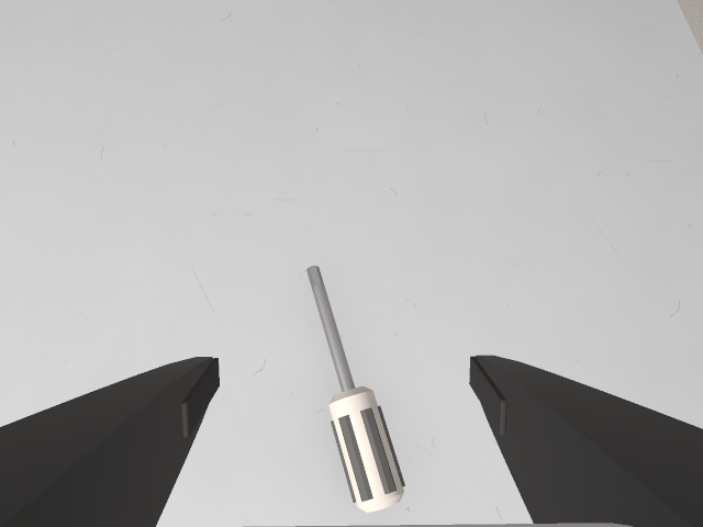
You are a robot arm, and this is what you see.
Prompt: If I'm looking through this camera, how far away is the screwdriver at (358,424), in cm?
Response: 21.8 cm from the camera.

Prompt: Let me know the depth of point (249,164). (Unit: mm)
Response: Looks like 282 mm.

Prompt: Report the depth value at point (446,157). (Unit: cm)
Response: Roughly 29.3 cm.

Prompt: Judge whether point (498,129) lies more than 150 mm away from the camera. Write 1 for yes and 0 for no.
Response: 1

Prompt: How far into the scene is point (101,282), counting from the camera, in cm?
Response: I'd estimate 25.4 cm.

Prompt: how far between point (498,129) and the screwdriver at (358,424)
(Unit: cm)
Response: Around 18.6 cm.

